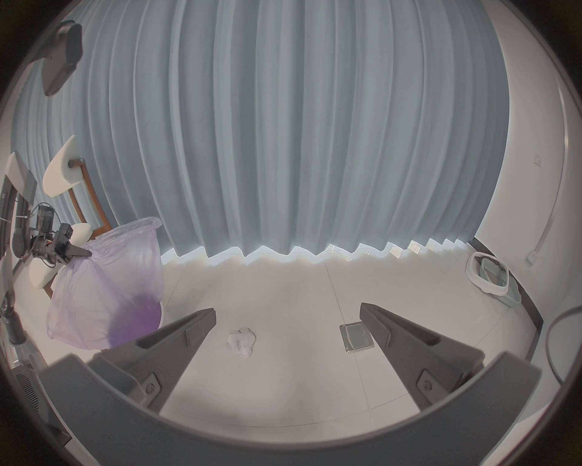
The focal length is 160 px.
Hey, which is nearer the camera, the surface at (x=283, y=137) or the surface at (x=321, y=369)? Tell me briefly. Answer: Going with the surface at (x=321, y=369).
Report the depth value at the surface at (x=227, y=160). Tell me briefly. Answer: Looks like 58.9 centimeters.
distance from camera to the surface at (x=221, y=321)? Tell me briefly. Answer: Roughly 55.9 centimeters.
